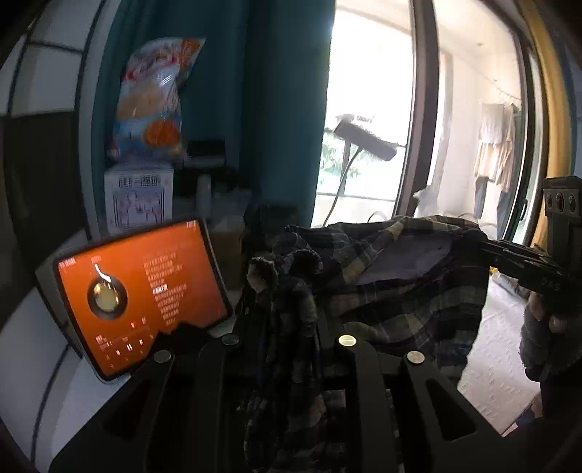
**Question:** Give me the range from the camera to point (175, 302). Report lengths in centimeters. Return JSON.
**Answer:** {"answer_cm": 26.1}

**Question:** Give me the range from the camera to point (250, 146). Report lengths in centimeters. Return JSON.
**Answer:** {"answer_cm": 40.7}

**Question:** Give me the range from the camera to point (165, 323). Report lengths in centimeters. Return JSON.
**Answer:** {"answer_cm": 24.7}

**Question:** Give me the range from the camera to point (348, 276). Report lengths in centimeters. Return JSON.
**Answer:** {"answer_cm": 11.8}

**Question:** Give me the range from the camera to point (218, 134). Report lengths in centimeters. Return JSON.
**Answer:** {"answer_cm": 42.0}

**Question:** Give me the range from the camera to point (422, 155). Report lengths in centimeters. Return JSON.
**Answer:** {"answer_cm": 53.6}

